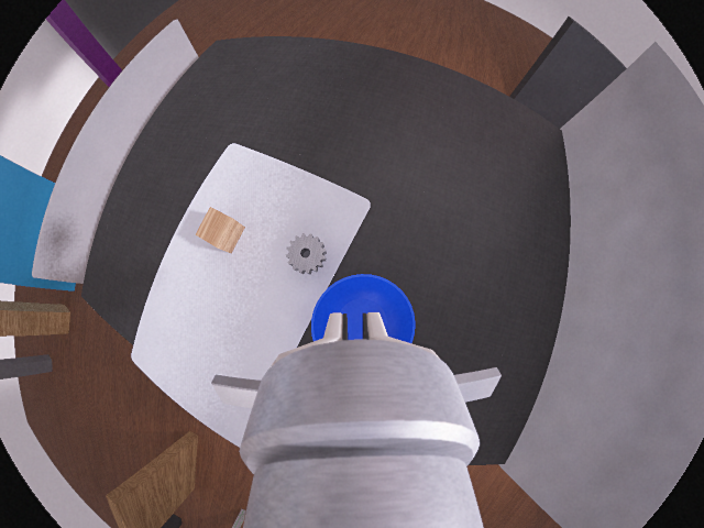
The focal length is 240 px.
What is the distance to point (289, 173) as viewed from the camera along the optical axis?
13.73 inches

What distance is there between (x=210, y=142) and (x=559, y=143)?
0.756m

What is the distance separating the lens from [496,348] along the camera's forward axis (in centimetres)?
32.0

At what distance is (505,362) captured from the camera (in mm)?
317

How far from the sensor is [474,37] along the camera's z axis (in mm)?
1417

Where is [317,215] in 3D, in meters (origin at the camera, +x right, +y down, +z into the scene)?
(-0.049, -0.070, 0.340)

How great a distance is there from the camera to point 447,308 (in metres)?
0.327

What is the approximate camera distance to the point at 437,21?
1436 mm

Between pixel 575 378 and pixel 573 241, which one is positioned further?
pixel 573 241

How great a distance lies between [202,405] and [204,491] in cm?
157.2

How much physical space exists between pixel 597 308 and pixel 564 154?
0.370 meters

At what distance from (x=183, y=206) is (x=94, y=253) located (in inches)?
11.69

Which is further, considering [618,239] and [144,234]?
[144,234]

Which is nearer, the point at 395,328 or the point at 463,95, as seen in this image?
the point at 395,328

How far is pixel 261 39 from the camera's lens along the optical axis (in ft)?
1.331

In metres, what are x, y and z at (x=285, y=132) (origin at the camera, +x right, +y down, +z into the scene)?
(-0.112, -0.222, 0.360)

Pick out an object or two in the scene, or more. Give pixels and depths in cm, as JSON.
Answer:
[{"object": "bowl", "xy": [364, 300], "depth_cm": 32.2}, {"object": "cube", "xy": [220, 230], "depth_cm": 29.0}, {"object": "gear", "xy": [303, 248], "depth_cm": 31.4}]

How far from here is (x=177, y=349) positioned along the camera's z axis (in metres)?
0.308
